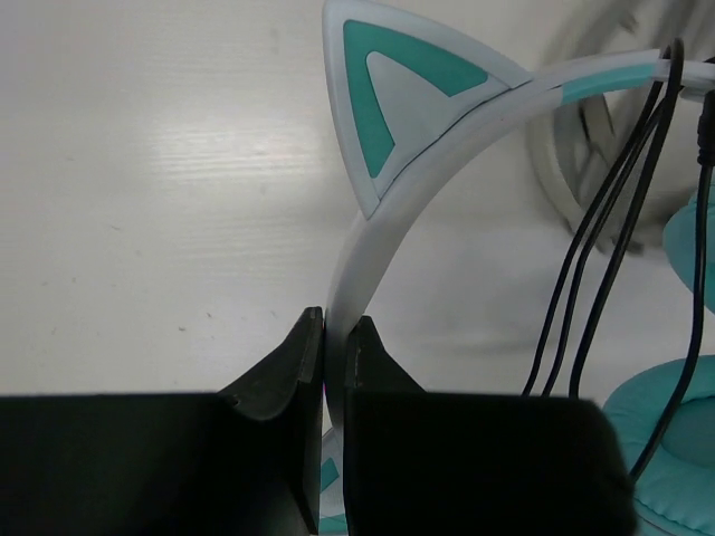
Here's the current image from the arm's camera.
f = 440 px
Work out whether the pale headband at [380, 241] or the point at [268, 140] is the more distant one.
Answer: point at [268, 140]
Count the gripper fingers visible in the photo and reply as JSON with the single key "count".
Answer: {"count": 2}
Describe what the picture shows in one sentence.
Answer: A black two-finger gripper holds the white band of a cat-ear headset with teal accents and padded teal ear cushions, with black cables hanging over it above a pale surface.
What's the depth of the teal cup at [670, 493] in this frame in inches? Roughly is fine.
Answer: 6
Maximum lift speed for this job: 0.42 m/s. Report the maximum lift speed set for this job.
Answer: 0.42 m/s
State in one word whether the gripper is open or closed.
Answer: Closed
